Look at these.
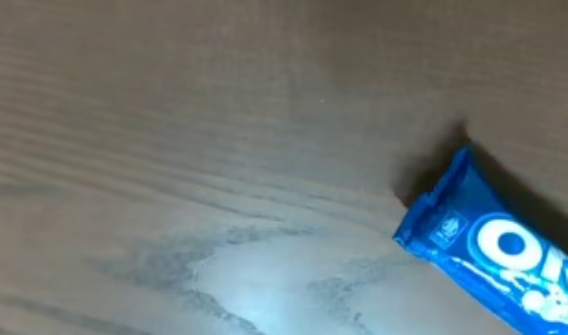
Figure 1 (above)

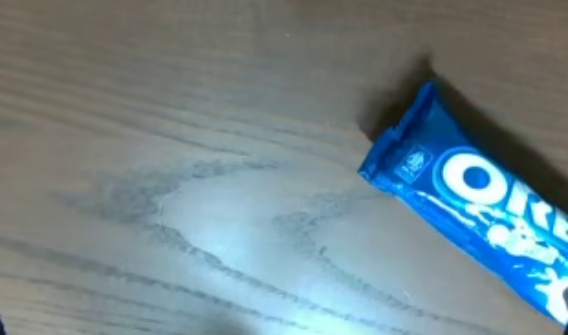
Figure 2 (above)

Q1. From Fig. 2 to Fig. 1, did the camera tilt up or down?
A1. up

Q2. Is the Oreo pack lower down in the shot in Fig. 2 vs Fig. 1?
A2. no

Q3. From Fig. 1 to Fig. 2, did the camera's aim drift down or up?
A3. down

